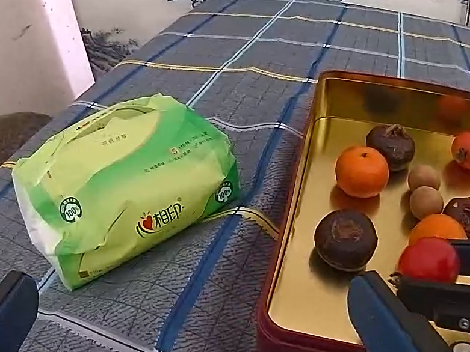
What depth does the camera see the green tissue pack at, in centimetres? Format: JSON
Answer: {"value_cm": 21.8}
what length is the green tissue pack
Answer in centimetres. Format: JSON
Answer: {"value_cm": 13.7}
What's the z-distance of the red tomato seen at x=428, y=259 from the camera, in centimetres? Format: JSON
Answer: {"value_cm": 14.0}
